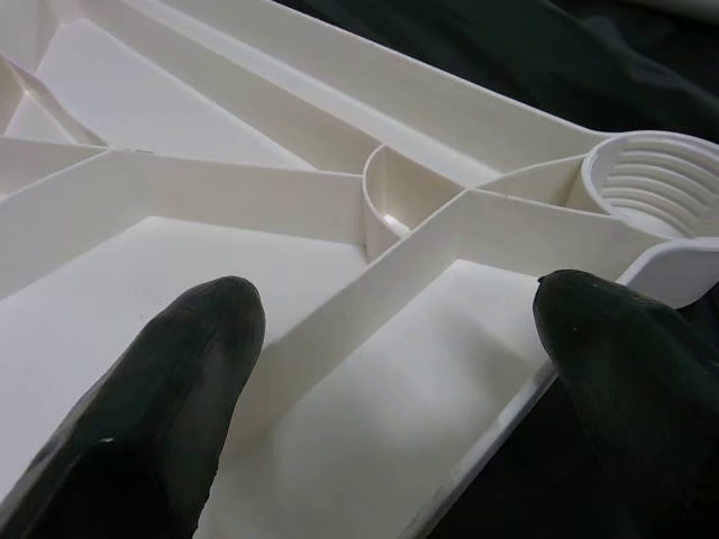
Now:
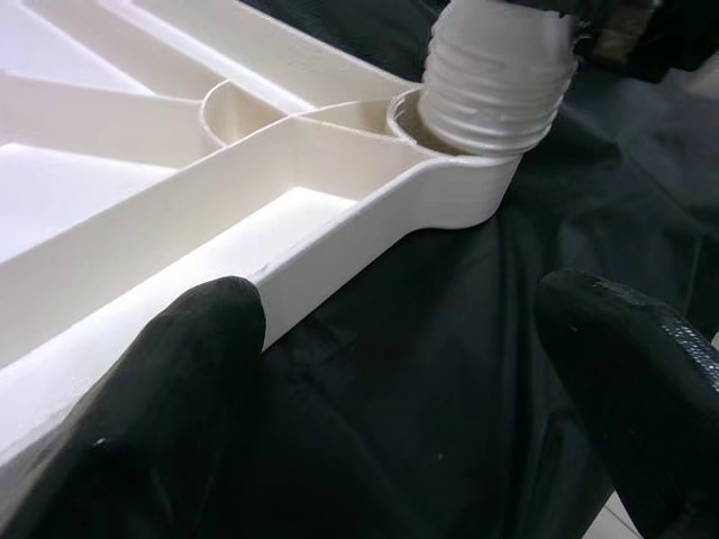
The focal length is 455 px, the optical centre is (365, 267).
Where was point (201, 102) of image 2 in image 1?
[362, 176]
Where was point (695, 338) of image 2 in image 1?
on the gripper
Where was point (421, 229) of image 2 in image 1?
hidden
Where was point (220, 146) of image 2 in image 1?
[392, 232]
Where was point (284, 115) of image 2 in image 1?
[458, 187]
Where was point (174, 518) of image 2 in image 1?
on the gripper
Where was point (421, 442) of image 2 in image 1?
out of view
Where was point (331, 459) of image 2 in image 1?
out of view
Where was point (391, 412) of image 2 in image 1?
out of view
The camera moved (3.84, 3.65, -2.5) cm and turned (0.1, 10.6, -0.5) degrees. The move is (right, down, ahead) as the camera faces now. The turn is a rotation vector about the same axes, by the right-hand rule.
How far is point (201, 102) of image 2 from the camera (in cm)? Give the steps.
Same point in image 1: (362, 176)
Lens distortion: small
Without the rotation = (362, 176) rotated by (-0.1, -10.6, 0.5) degrees = (278, 175)
Shift in x = 278 - 201 = 77 px
Pixels from centre = 278 - 365 = -87 px
Depth = (focal length · move right - pixels from centre · move ahead) / shift = (455 · 3.84 - (-87) · (-2.5)) / 77 = (1747.2 - 217.5) / 77 = 1529.7 / 77 = 19.9 cm
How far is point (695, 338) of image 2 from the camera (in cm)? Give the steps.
Same point in image 1: it moves with the camera, so can't triangulate
Depth ≈ 6.5 cm
